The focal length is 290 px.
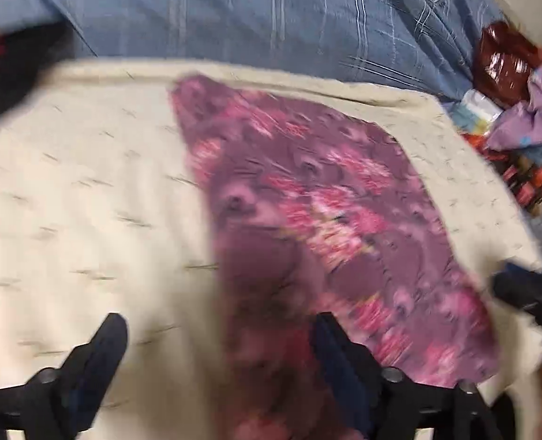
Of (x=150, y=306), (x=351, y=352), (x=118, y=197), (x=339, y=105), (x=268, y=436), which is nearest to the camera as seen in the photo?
(x=351, y=352)

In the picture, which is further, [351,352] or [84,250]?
[84,250]

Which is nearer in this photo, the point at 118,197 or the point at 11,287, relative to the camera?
the point at 11,287

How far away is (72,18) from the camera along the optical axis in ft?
0.790

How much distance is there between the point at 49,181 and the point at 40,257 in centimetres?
7.4

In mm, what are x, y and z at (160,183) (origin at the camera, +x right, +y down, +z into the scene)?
(-79, -27, 197)

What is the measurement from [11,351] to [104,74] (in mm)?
342

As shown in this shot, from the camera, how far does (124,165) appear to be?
0.658 ft

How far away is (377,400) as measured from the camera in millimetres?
64

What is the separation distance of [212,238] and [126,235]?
5.5 centimetres

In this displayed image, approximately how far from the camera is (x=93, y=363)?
6.6 cm

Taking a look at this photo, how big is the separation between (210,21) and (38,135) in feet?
0.868

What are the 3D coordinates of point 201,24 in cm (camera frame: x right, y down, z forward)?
(-8.1, -26.9, 31.9)

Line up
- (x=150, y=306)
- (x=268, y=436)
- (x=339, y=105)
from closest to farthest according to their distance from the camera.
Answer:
(x=268, y=436) < (x=150, y=306) < (x=339, y=105)

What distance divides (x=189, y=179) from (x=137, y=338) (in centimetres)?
12.0

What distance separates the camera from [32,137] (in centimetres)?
20.4

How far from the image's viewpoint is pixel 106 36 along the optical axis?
0.909 ft

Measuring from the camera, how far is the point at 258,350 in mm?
132

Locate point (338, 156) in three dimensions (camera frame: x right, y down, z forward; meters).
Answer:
(0.056, -0.052, 0.227)

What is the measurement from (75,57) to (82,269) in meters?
0.322

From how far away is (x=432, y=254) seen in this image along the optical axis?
19.9 centimetres

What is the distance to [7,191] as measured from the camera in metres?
0.160

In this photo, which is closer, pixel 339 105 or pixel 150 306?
pixel 150 306
